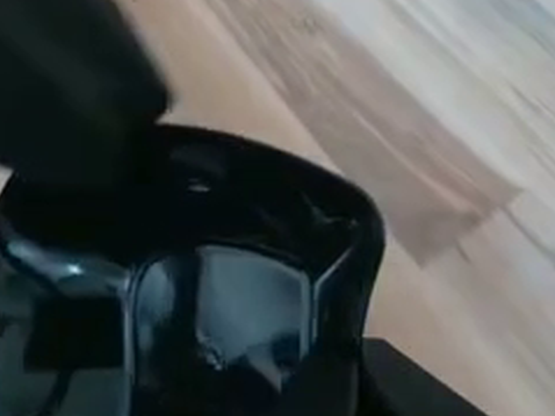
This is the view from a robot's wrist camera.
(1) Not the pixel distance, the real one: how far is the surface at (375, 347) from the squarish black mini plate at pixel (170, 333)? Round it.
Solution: 3 cm
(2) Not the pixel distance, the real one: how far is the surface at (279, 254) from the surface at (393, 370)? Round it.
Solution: 3 cm
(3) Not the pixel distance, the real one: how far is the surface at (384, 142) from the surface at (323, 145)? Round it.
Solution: 2 cm
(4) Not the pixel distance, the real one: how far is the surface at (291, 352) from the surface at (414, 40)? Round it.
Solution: 18 cm
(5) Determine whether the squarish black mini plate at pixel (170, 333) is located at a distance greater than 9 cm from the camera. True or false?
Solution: true
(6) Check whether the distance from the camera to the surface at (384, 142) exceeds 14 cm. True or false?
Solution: true
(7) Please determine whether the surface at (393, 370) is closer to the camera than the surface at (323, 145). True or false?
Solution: true
